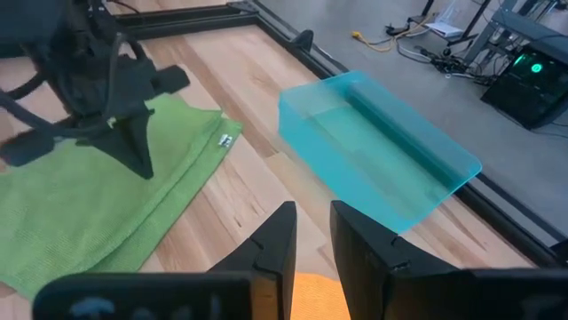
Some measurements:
Operator: Would cropping away the left half of this picture keep the part of the green towel located at column 197, row 146 in view?
Robot: No
Operator: If this photo were placed immediately to the right of another photo, would the green towel located at column 197, row 146 be closer to the join than to this photo's outer edge?
Robot: Yes
